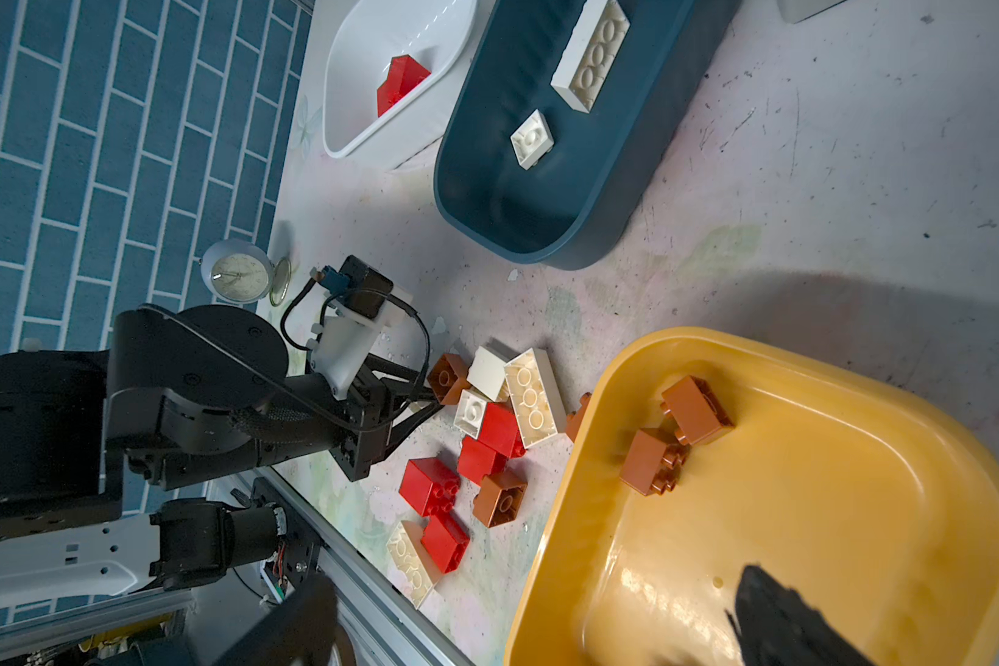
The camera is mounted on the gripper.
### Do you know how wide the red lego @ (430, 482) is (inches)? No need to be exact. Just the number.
2

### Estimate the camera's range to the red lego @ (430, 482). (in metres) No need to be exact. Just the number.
0.35

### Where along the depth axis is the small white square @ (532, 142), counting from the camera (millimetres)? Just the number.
342

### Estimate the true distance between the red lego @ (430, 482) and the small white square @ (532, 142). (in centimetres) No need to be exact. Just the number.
28

